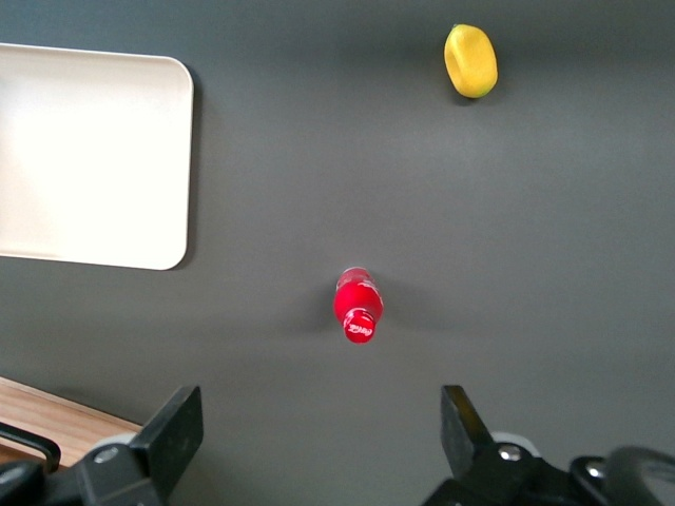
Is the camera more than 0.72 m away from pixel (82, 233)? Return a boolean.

false

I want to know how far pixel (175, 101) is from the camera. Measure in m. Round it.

Depth: 0.51 m.

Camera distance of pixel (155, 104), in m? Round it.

Pixel (155, 104) sits about 0.51 m away.

